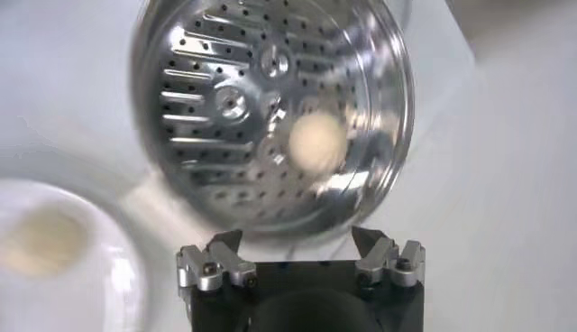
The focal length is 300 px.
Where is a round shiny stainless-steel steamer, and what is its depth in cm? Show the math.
Location: (243, 65)
Endpoints: (137, 118), (412, 118)
Size in the image = 412 - 137 = 275 px
Actual size ≈ 28.8 cm
Depth = focal length · actual size / size in the image = 300 · 28.8 / 275 = 31.4 cm
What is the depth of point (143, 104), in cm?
26.6
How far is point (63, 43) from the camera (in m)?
0.382
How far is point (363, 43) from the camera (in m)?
0.354
